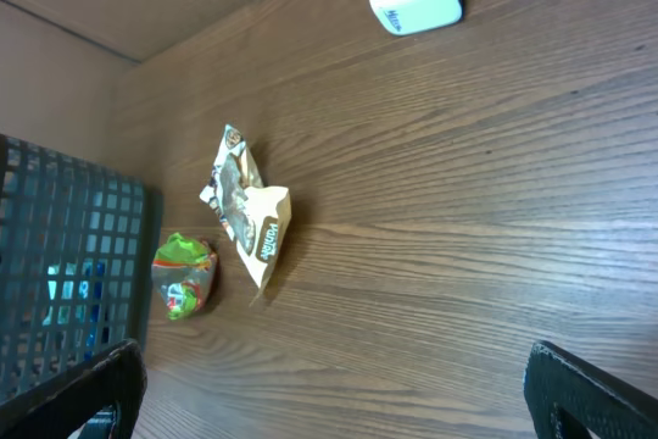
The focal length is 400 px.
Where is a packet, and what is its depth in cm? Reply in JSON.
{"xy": [185, 257], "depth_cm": 58.0}
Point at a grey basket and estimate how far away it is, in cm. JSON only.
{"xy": [61, 223], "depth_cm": 59.4}
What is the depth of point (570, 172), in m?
0.33
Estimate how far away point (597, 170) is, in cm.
31.6
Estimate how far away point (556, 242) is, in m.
0.33
